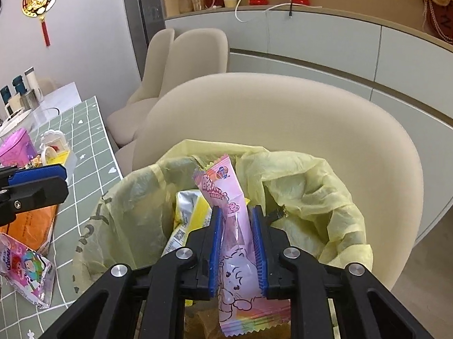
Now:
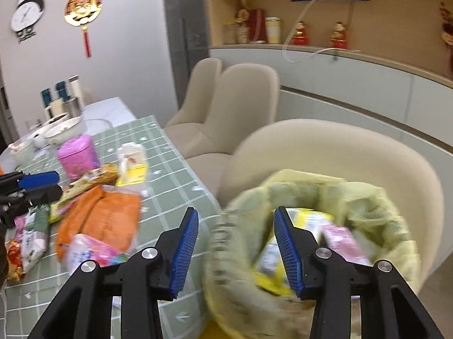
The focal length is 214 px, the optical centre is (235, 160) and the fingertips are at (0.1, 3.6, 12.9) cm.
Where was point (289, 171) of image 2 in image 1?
[190, 141]
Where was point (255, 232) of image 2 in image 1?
[152, 224]
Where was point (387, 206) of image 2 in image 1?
[332, 186]
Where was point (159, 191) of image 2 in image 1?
[78, 178]
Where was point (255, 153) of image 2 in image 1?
[164, 121]
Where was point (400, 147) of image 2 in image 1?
[358, 102]
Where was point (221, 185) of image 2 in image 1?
[133, 164]
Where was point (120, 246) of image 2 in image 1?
[36, 242]
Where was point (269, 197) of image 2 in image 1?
[165, 176]
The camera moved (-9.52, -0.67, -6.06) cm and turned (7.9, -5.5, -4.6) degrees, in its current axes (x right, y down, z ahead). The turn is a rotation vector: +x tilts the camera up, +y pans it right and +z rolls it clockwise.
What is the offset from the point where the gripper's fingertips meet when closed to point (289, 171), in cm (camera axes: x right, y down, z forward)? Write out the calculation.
Same point in image 1: (190, 141)
Lens distortion: small
With the camera's turn undone = (190, 141) rotated by (-7.9, 5.5, 4.6) degrees = (212, 168)
Parallax in x = 212 - 289 = -77 px
Pixels from centre = 212 - 235 = -23 px
Depth = (focal length * move right - pixels from centre * move ahead) / parallax = (214 * (-9.52) - (-23) * (-6.06)) / (-77) = (-2037.28 - 139.38) / (-77) = -2176.66 / (-77) = 28.3 cm
Right of the camera: about 7.3 cm
Down from the camera: about 1.5 cm
From the fingertips = (right, down, depth) - fingertips = (7.3, 1.5, 28.3) - (0.1, 3.6, 12.9) = (7.2, -2.1, 15.4) cm
Is that point where the fingertips would close? no
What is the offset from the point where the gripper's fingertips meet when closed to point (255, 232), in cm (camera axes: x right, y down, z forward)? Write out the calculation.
Same point in image 1: (152, 224)
Lens distortion: too large to triangulate
Depth by eye: about 25.3 cm
Right of the camera: about 2.5 cm
Down from the camera: about 9.0 cm
From the fingertips = (right, down, depth) - fingertips = (2.5, 9.0, 25.3) - (0.1, 3.6, 12.9) = (2.4, 5.4, 12.4) cm
Is that point where the fingertips would close? no
